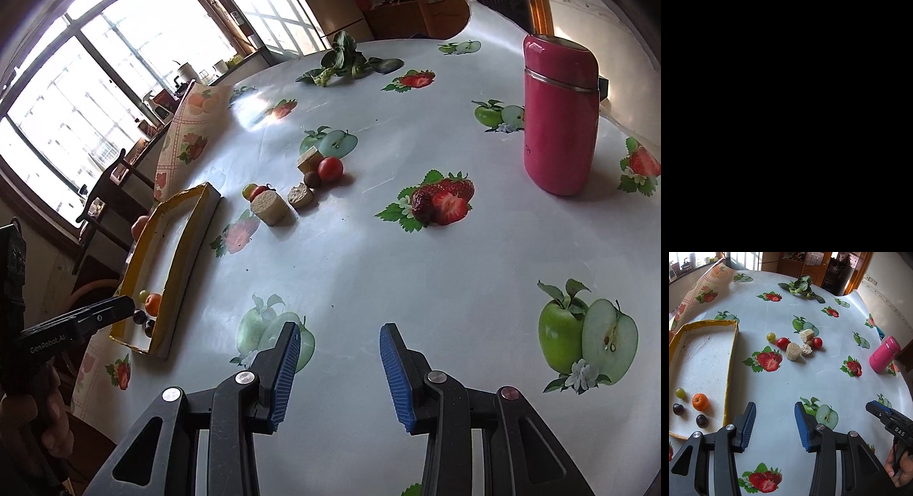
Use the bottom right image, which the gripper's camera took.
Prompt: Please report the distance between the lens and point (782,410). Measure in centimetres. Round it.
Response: 22 cm

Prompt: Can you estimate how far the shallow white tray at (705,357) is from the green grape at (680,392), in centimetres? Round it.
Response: 11 cm

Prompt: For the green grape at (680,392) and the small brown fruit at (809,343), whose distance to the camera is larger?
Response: the small brown fruit

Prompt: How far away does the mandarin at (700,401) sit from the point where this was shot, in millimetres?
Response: 161 mm

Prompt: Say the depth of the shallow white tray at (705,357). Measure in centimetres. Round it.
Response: 23 cm

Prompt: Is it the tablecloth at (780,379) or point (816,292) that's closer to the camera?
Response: the tablecloth at (780,379)

